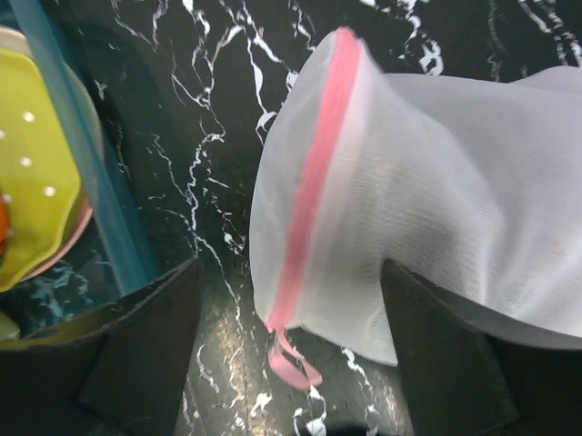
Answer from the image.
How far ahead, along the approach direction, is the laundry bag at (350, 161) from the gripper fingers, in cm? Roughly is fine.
2 cm

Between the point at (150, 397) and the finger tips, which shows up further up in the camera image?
the finger tips

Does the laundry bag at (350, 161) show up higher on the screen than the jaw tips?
yes

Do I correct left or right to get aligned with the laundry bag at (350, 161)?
right

